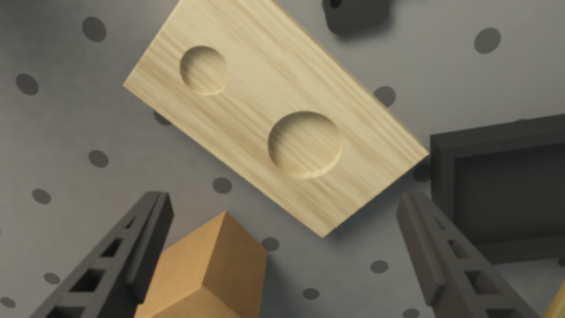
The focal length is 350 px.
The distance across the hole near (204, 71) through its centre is 17 millimetres.
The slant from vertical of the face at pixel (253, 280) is 0 degrees.
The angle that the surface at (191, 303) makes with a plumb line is 90 degrees.
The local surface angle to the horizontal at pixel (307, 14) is 0 degrees.
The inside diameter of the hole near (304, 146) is 29 millimetres.
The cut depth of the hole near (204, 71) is 3 millimetres.
